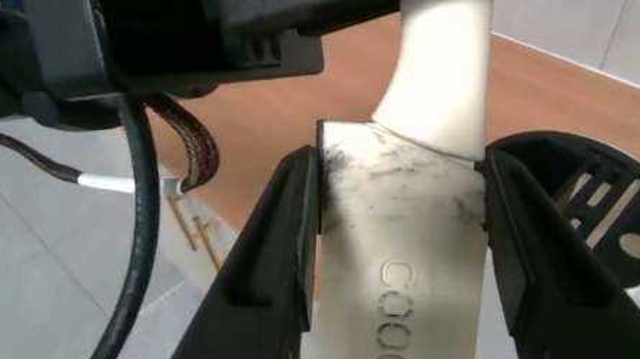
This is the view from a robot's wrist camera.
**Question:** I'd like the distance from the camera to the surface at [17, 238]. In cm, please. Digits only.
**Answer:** 104.8

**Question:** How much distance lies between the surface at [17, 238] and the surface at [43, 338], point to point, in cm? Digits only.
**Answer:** 31.6

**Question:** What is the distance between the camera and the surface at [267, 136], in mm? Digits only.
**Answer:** 720

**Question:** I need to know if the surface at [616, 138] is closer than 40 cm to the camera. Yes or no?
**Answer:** no

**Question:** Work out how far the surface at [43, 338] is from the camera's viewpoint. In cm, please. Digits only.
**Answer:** 121.4

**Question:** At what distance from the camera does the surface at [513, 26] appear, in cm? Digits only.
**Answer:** 80.5

